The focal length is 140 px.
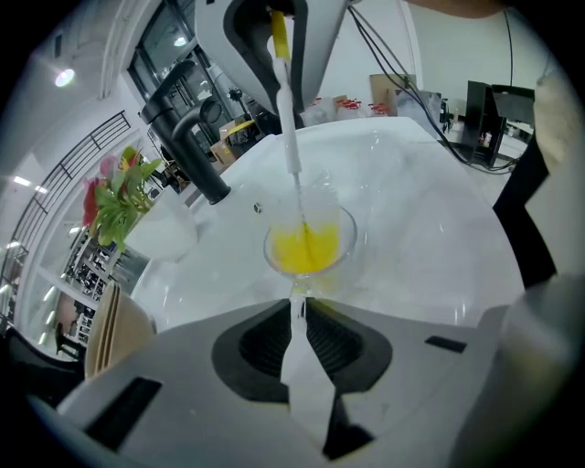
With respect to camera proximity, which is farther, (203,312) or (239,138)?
(239,138)

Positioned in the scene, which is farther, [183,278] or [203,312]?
[183,278]

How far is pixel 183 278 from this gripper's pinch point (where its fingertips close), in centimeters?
13.3

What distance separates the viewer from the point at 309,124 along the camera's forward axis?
115.6 centimetres

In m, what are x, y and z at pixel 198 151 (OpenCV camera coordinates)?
(-0.134, -0.114, 0.154)

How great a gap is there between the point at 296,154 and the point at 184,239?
0.512 feet

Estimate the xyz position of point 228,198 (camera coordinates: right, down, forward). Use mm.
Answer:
(-105, -53, 202)

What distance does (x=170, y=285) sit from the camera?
4.82 inches

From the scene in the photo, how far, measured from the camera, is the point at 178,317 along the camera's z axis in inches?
3.77

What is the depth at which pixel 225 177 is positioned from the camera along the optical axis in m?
0.254

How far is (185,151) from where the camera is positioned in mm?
139

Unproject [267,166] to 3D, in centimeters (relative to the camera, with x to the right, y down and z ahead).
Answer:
(-5.0, -12.0, 23.6)

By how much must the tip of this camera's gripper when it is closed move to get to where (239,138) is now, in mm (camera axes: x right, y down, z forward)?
(-799, -1397, 1558)

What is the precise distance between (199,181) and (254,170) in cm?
10.2

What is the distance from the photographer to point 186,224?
0.473 feet

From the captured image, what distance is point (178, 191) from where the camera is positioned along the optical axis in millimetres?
2843

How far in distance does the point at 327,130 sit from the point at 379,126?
0.378 ft

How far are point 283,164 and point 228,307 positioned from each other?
8.83 inches

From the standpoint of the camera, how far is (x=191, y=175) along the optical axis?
0.537 ft

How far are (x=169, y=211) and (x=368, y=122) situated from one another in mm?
404

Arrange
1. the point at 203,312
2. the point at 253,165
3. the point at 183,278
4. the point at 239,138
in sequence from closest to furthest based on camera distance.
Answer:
the point at 203,312
the point at 183,278
the point at 253,165
the point at 239,138

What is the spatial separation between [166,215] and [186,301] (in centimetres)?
8.8

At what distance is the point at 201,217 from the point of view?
0.190m

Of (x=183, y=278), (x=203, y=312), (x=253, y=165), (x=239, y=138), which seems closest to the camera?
(x=203, y=312)

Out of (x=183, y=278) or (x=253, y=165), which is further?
(x=253, y=165)
